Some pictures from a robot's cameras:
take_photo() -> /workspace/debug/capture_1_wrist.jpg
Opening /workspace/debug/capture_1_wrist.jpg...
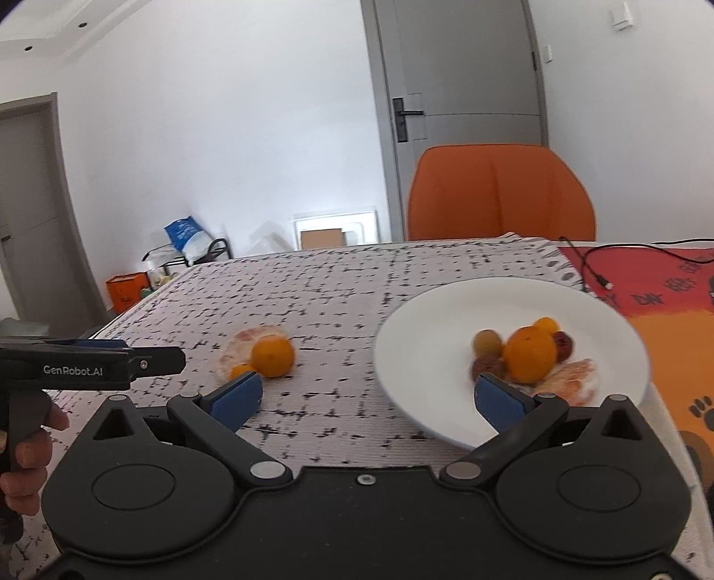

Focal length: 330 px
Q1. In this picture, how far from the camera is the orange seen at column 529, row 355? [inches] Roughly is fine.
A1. 8 in.

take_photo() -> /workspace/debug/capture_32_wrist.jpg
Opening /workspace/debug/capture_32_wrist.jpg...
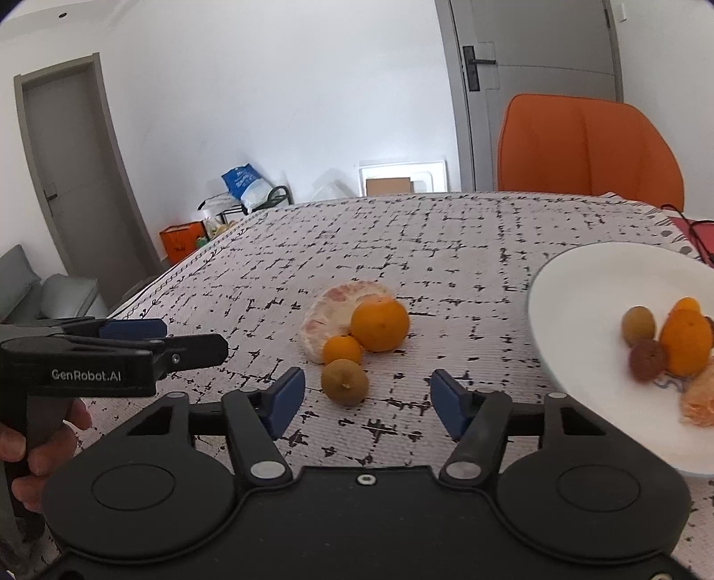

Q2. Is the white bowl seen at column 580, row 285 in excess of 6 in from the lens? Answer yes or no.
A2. Yes.

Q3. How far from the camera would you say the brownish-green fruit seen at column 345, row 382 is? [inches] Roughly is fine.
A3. 7 in.

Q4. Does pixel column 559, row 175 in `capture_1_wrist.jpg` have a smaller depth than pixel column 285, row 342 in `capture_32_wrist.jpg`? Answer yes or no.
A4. No.

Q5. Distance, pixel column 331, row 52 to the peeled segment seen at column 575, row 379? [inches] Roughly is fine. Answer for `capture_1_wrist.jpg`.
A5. 71 in.

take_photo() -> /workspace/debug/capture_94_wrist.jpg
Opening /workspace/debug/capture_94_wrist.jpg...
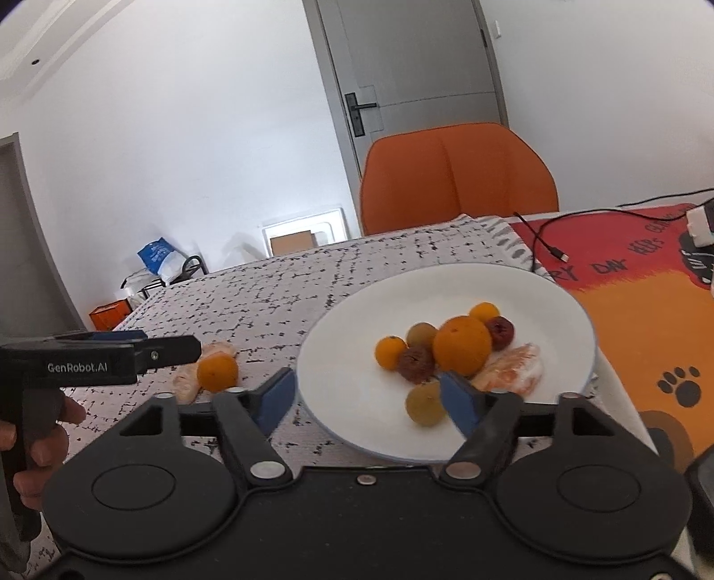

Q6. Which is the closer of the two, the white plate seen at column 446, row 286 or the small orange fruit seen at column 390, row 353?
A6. The small orange fruit.

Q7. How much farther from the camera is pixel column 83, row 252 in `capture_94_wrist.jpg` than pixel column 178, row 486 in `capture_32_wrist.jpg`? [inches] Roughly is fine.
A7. 73 in.

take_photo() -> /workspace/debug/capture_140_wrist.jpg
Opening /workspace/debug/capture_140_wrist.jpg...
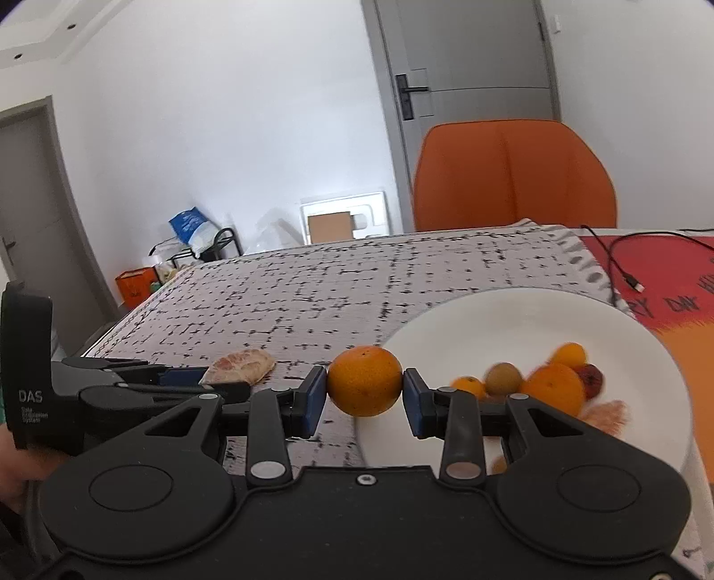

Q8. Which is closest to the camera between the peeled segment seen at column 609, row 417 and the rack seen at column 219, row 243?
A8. The peeled segment.

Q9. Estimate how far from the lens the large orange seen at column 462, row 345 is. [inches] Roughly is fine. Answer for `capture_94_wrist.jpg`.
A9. 8 in.

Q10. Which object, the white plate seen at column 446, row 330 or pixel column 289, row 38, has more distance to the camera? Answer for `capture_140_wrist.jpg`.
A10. Pixel column 289, row 38.

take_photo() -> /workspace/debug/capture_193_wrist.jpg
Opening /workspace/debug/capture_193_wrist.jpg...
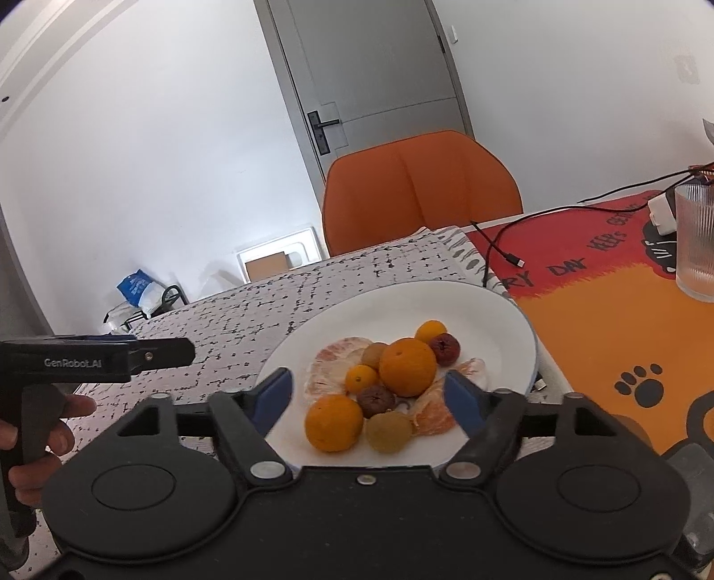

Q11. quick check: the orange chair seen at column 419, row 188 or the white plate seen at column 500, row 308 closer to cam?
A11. The white plate.

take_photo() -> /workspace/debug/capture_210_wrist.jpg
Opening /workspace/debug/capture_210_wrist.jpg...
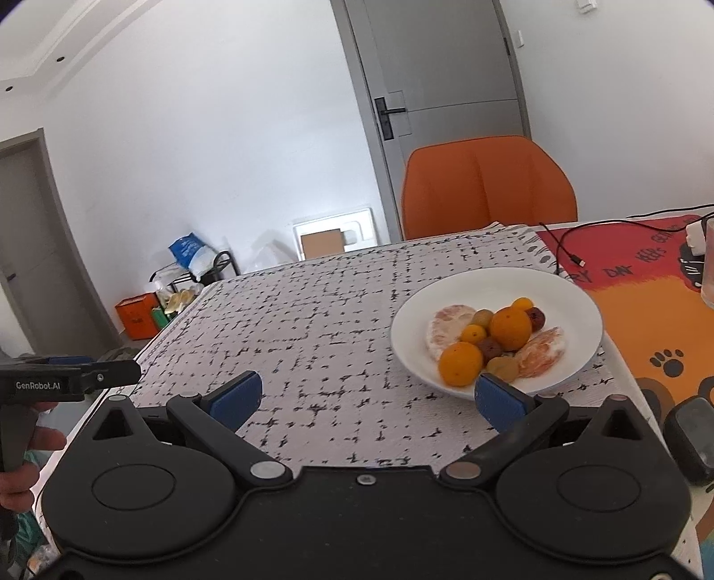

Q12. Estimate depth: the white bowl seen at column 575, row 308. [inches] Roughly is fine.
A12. 11 in.

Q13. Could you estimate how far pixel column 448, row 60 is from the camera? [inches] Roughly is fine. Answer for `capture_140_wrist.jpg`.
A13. 50 in.

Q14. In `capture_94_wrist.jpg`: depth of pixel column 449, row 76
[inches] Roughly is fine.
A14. 54 in.

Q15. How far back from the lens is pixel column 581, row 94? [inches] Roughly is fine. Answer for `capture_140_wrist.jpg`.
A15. 39 in.

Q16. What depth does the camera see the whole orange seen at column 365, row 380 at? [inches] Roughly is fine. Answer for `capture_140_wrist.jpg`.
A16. 5 in.

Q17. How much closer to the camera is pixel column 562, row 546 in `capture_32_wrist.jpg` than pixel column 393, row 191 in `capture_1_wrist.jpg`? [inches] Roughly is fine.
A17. 65 in.

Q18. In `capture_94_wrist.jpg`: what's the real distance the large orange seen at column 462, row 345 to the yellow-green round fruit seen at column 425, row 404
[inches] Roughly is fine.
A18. 2 in.

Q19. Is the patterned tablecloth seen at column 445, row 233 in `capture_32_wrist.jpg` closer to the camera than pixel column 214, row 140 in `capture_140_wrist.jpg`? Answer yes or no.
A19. Yes.

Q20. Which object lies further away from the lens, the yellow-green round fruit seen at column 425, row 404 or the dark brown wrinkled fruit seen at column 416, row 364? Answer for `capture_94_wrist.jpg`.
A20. The dark brown wrinkled fruit.

